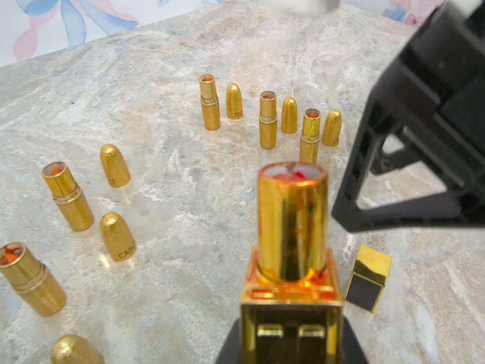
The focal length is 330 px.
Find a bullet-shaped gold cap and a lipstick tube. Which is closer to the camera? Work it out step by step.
Bullet-shaped gold cap: pixel (76, 358), depth ≈ 18.2 cm
Lipstick tube: pixel (69, 198), depth ≈ 25.5 cm
Comparison: 18.2 < 25.5
Closer to the camera: bullet-shaped gold cap
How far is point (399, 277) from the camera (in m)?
0.260
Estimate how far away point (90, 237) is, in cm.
27.3
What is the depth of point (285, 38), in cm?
57.4
